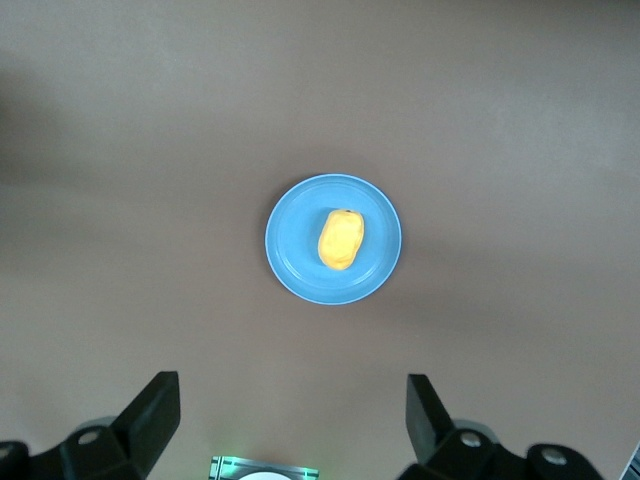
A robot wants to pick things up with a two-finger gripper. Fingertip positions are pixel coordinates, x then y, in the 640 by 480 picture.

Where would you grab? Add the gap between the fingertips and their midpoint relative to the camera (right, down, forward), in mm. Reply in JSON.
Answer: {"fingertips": [[315, 226], [363, 245]], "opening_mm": 77, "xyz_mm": [25, -8, 565]}

